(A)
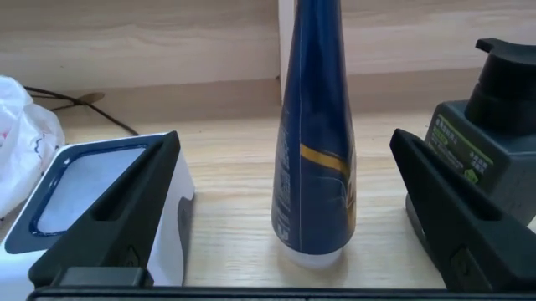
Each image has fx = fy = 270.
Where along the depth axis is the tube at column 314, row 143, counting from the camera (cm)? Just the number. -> 12
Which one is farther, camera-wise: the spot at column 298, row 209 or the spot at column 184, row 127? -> spot at column 184, row 127
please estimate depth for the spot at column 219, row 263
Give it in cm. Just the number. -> 20
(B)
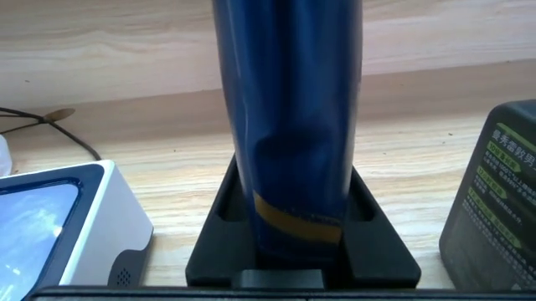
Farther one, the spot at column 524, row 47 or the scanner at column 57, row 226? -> spot at column 524, row 47
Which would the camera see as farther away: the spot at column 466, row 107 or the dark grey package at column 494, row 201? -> spot at column 466, row 107
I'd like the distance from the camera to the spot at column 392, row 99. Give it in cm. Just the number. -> 33
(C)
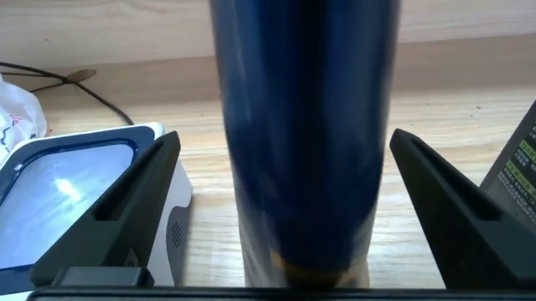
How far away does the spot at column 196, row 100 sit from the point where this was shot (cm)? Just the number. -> 33
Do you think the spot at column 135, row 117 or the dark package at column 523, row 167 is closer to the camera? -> dark package at column 523, row 167
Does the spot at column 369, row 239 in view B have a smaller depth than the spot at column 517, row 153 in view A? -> yes
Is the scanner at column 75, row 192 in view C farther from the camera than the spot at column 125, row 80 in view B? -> no
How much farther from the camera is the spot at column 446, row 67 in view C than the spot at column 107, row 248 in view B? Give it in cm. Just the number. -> 19
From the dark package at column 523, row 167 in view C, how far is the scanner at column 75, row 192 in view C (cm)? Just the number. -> 22
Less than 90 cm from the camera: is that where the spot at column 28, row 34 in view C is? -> yes
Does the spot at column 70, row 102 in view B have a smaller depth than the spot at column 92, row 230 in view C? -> no
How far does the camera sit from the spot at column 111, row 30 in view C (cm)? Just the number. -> 41
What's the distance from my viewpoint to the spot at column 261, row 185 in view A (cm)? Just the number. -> 26
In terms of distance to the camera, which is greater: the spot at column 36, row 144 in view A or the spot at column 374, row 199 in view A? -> spot at column 36, row 144 in view A
